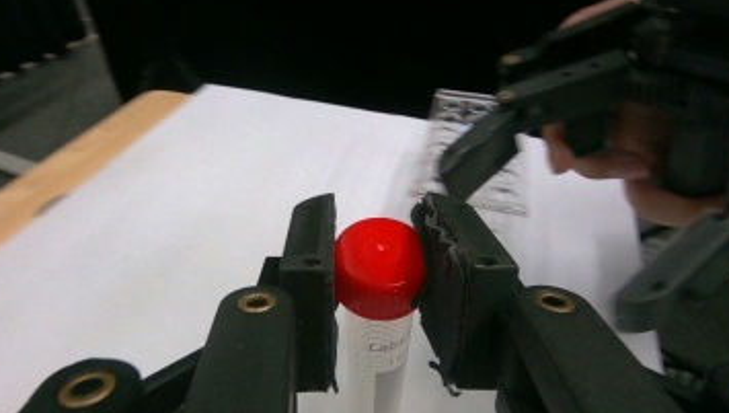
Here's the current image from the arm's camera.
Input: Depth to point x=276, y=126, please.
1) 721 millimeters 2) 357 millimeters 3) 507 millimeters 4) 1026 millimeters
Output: 3
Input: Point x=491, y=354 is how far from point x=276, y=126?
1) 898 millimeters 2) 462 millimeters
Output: 2
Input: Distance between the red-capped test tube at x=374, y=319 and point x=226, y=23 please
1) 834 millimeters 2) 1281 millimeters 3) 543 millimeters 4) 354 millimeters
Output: 2
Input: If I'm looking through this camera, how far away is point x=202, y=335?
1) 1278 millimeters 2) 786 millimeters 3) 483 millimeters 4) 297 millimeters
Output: 4
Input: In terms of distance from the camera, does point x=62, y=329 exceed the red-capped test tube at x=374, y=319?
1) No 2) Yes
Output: 2
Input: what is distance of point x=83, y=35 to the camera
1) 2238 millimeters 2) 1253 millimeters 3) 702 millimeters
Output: 1
